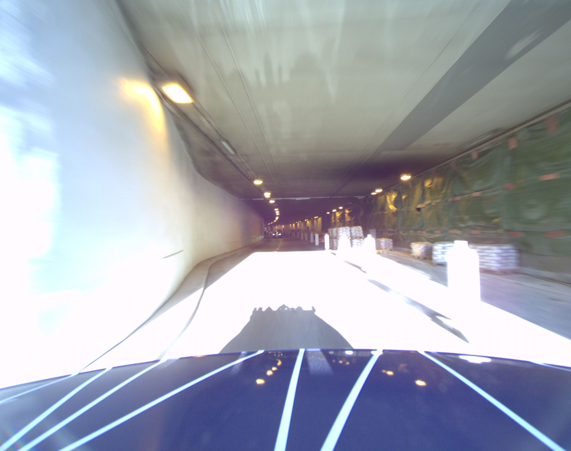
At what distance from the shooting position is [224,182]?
12916mm

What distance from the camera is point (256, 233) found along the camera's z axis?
3119 cm

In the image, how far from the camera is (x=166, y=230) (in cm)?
550

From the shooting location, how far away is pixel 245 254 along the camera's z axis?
17331 millimetres

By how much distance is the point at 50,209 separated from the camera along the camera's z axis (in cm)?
235

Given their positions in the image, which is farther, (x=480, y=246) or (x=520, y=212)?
(x=480, y=246)

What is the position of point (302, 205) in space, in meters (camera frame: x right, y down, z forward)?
(2.10, -2.23, 26.64)

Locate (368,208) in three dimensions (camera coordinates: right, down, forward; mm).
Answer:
(7826, -1532, 20929)

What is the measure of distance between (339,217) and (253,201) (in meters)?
14.8

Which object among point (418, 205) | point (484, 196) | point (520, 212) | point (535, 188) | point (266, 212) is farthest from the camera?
point (266, 212)

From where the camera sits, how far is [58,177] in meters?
2.45

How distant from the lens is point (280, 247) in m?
22.4

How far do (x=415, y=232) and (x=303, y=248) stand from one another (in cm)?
977

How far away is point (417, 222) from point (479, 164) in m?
4.65

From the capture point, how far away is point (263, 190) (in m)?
15.7

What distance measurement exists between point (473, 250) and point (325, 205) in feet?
64.6

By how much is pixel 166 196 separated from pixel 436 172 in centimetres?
1114

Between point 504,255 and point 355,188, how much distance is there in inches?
403

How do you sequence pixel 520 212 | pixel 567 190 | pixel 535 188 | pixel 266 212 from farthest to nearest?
pixel 266 212
pixel 520 212
pixel 535 188
pixel 567 190

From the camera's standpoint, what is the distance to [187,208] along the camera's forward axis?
8.67 metres

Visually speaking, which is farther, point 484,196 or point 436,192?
point 436,192

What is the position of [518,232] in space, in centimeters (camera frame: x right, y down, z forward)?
(693, 21, 631)

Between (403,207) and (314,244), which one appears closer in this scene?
(403,207)
